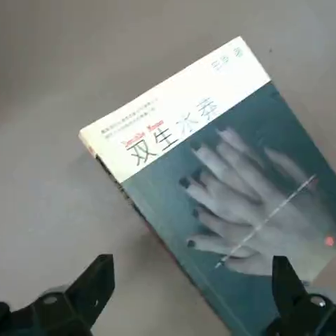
### What is the lateral distance, with direction, from the gripper tips to the paper book near column 236, row 175? Roughly is fine. Use a full sentence.
Lining my fingers up with the paper book near column 236, row 175 takes a sideways move of 30 millimetres right.

### In the picture from the camera on the wrist, what's the up/down difference between the paper book near column 236, row 175 and the gripper's direction line? Roughly is fine. Use a full sentence.
In the eye-in-hand camera, the up/down gap between the gripper's aim and the paper book near column 236, row 175 is 38 millimetres up.

### gripper pushed 200 millimetres where it points... still short of the paper book near column 236, row 175?
no

